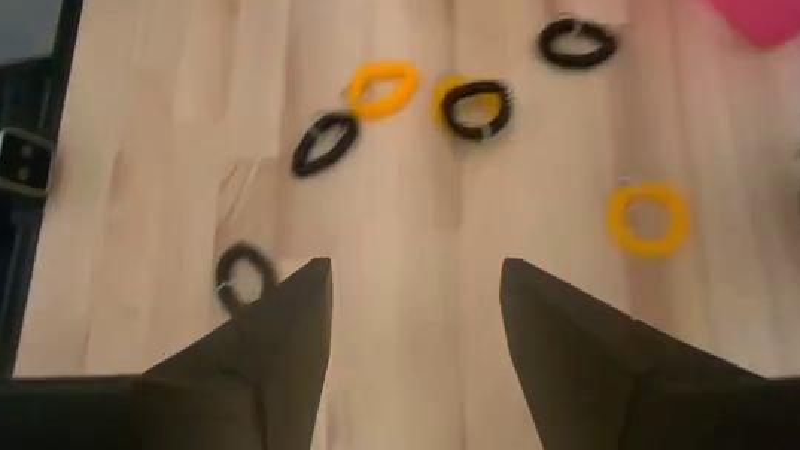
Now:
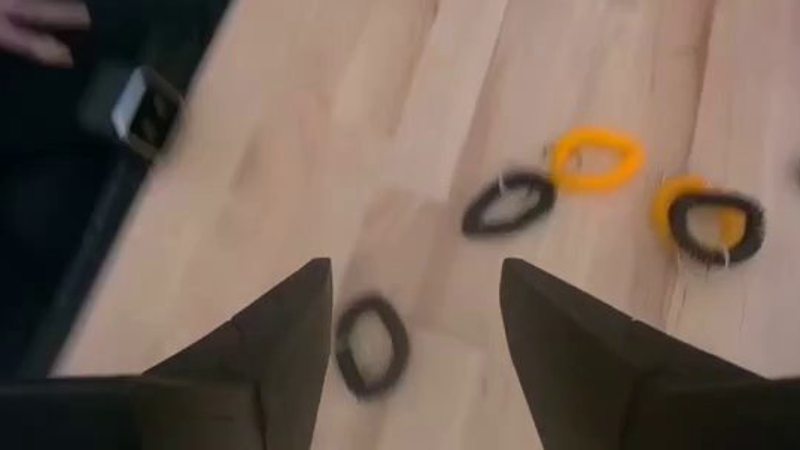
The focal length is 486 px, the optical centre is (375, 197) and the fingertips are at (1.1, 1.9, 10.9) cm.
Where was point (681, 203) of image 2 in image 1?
[449, 101]
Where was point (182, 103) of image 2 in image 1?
[52, 145]
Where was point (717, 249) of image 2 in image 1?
[482, 126]
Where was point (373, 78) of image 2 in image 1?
[200, 76]
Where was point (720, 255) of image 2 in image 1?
[484, 130]
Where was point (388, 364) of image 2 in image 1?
[262, 291]
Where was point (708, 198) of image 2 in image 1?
[468, 91]
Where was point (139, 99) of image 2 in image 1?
[7, 151]
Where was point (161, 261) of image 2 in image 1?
[70, 273]
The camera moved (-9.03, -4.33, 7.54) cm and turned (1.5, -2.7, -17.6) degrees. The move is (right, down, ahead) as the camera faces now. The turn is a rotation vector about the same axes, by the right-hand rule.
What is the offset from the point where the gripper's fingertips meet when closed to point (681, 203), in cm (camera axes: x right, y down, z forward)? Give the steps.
Same point in image 1: (449, 101)
Lens distortion: small
With the camera's turn undone = (449, 101) rotated by (-1.5, 2.7, 17.6) degrees = (496, 144)
Shift in x = 496 − 681 = -185 px
Pixels from centre = 496 − 375 = 121 px
Depth = (focal length × move right − pixels from centre × move ahead) / shift = (486 × (-9.03) − 121 × 7.54) / (-185) = (-4388.58 − 912.34) / (-185) = -5300.92 / (-185) = 28.7 cm
Right of the camera ≈ 18.3 cm
Down from the camera ≈ 0.4 cm
From the fingertips = (right, down, depth) − fingertips = (18.3, 0.4, 28.7) − (1.1, 1.9, 10.9) = (17.2, -1.5, 17.8) cm
Would closing now pinch that exact spot? no
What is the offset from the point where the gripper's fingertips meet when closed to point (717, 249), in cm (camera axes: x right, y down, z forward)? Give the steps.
Same point in image 1: (482, 126)
Lens distortion: small
With the camera's turn undone = (482, 126) rotated by (-1.5, 2.7, 17.6) degrees = (520, 177)
Shift in x = 520 − 717 = -197 px
Pixels from centre = 520 − 375 = 145 px
Depth = (focal length × move right − pixels from centre × move ahead) / shift = (486 × (-9.03) − 145 × 7.54) / (-197) = (-4388.58 − 1093.3) / (-197) = -5481.88 / (-197) = 27.8 cm
Right of the camera ≈ 19.8 cm
Down from the camera ≈ 3.0 cm
From the fingertips = (right, down, depth) − fingertips = (19.8, 3.0, 27.8) − (1.1, 1.9, 10.9) = (18.7, 1.1, 16.9) cm
Would closing now pinch that exact spot? no
